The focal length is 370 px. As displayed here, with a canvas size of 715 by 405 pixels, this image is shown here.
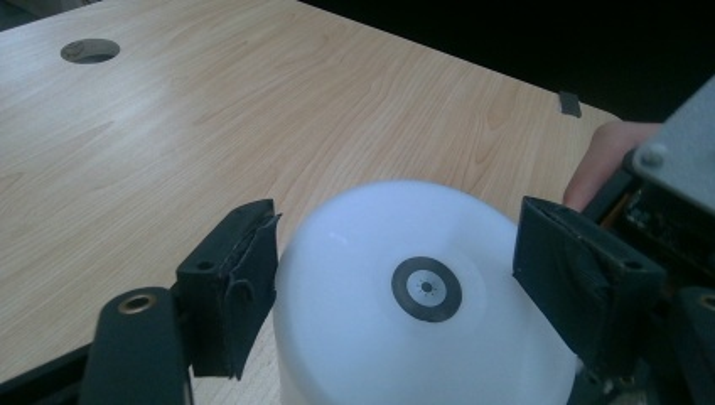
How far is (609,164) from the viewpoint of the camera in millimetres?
161

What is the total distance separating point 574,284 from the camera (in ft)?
0.24

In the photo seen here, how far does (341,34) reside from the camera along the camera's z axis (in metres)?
0.45

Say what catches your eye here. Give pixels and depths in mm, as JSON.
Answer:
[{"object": "vessel", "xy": [371, 338], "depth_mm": 89}]

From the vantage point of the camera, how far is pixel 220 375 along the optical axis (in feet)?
0.23

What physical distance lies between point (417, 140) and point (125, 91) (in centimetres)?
26.2

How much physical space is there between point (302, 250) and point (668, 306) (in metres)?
0.07

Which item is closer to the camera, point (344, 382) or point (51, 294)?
point (344, 382)

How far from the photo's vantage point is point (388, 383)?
8.3 centimetres

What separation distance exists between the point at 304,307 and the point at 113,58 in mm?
383

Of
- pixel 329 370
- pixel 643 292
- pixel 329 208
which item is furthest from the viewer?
pixel 329 208

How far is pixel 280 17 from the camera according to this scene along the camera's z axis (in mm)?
453

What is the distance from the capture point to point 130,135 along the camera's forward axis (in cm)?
28.5

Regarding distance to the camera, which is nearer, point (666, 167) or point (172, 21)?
point (666, 167)

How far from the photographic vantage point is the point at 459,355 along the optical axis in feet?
0.29

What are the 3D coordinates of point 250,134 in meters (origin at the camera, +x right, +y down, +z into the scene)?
(-0.088, -0.057, 0.306)

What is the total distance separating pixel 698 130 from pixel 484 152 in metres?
0.20

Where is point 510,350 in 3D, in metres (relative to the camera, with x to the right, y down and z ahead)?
(0.033, 0.032, 0.078)
